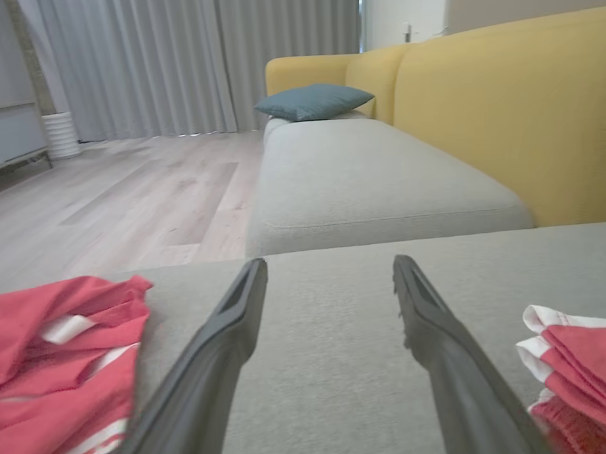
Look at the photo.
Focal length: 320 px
The camera is separated from pixel (335, 81) by 2.6 m.
The camera is separated from pixel (288, 136) by 1.2 m.
The camera is separated from the wooden floor at (106, 192) by 2.0 m.
The camera is separated from the blue pillow at (312, 100) by 1.6 m.
